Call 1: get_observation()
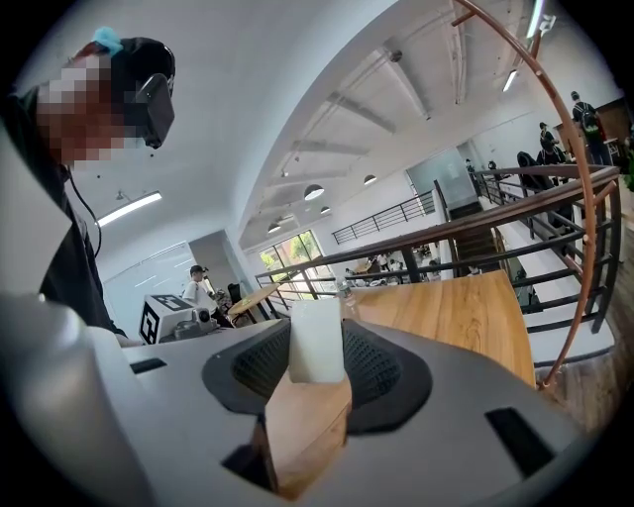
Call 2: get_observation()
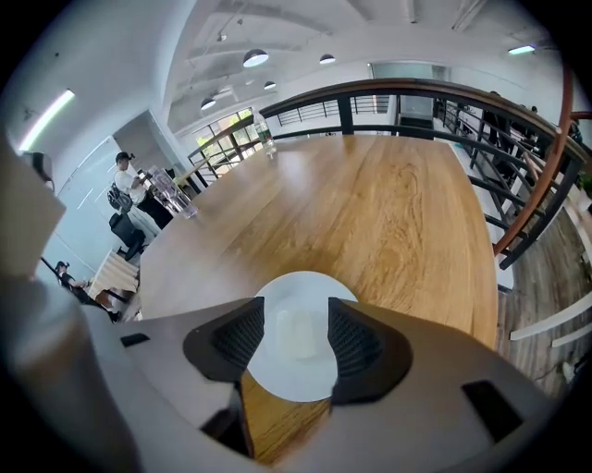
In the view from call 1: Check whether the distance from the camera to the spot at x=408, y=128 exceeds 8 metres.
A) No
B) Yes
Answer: A
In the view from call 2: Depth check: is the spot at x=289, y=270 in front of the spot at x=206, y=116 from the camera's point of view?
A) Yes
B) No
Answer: A
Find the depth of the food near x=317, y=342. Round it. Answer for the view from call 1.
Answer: 0.1 metres
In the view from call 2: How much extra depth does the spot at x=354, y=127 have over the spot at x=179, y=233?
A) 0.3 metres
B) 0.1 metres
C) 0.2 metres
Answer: C
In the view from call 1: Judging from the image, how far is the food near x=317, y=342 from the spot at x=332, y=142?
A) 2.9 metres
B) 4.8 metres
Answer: B
